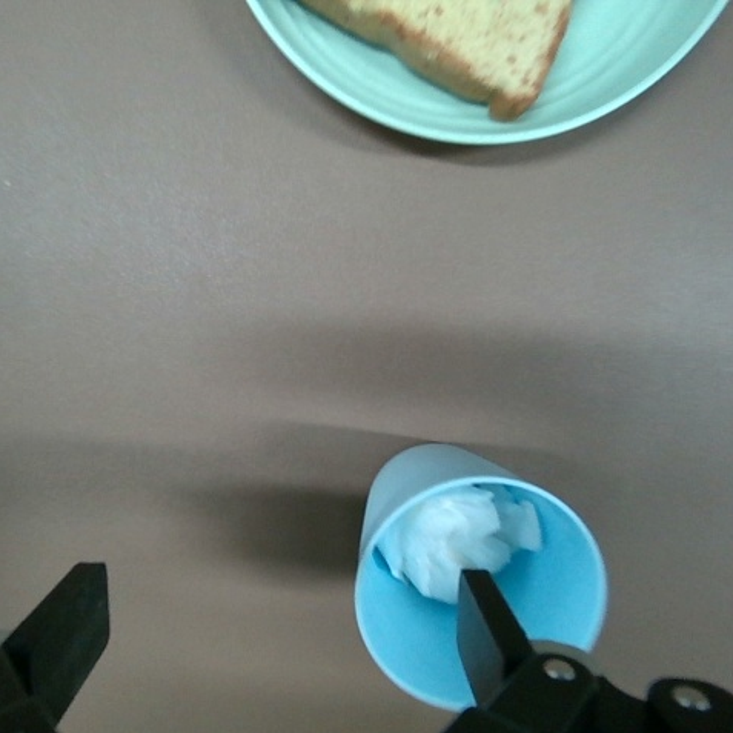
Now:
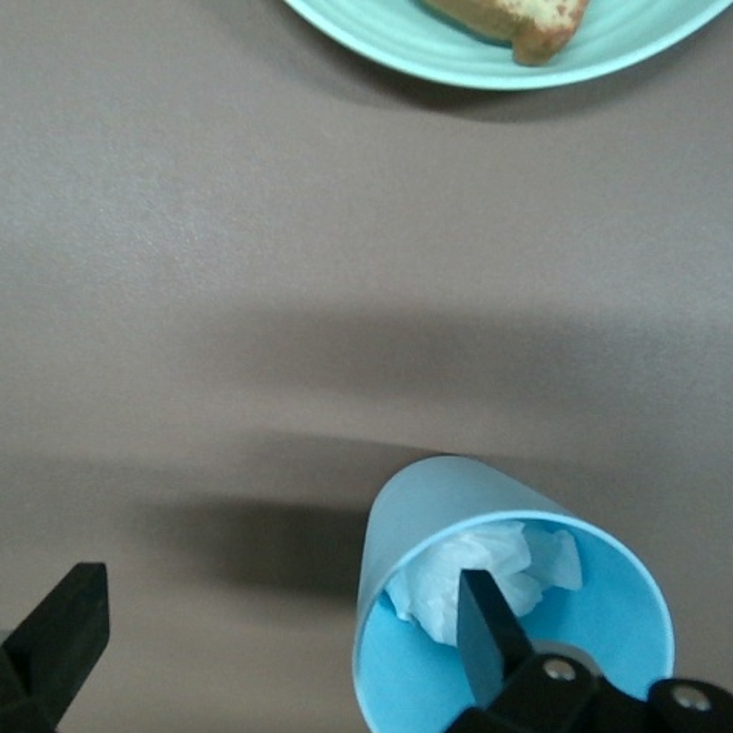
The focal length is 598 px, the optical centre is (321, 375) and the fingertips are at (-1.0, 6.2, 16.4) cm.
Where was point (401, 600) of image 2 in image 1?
[394, 560]
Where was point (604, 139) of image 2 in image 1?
[566, 180]
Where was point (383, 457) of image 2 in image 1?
[381, 444]
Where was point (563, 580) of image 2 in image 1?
[527, 542]
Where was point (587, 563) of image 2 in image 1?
[546, 527]
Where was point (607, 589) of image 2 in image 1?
[561, 549]
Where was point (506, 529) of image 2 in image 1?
[477, 496]
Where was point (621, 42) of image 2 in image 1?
[577, 103]
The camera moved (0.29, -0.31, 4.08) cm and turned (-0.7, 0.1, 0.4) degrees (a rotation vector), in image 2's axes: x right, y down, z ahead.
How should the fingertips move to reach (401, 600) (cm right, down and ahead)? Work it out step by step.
Same point in image 1: (394, 560)
Lens distortion: small
With the camera's turn undone = (394, 560) rotated by (0.7, -0.1, -0.4) degrees = (394, 551)
Parallax in y = 551 − 600 = -49 px
Pixels from centre = 551 − 375 = 176 px
Depth = (focal length × move down − pixels from centre × move ahead) / parallax = (598 × (-0.31) − 176 × 4.08) / (-49) = (-185.38 − 718.08) / (-49) = -903.46 / (-49) = 18.4 cm
Right of the camera = (x − centre x) × depth / focal length = (401 − 321) × 18.4 / 598 = 2.5 cm
Down from the camera = (y − centre y) × depth / focal length = (600 − 375) × 18.4 / 598 = 6.9 cm
From the fingertips = (right, down, depth) − fingertips = (2.5, 6.9, 18.4) − (-1.0, 6.2, 16.4) = (3.5, 0.7, 2.0) cm
Would closing now pinch that exact spot? no
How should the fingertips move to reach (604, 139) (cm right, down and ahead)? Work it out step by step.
Same point in image 1: (566, 180)
Lens distortion: small
With the camera's turn undone = (566, 180) rotated by (0.7, -0.1, -0.4) degrees = (564, 170)
Parallax in x = 564 − 604 = -40 px
Pixels from centre = 564 − 321 = 243 px
Depth = (focal length × move right − pixels from centre × move ahead) / parallax = (598 × 0.29 − 243 × 4.08) / (-40) = (173.42 − 991.44) / (-40) = -818.02 / (-40) = 20.5 cm
Right of the camera ≈ 9.8 cm
Down from the camera ≈ -8.2 cm
From the fingertips = (right, down, depth) − fingertips = (9.8, -8.2, 20.5) − (-1.0, 6.2, 16.4) = (10.8, -14.4, 4.1) cm
Would closing now pinch that exact spot? no
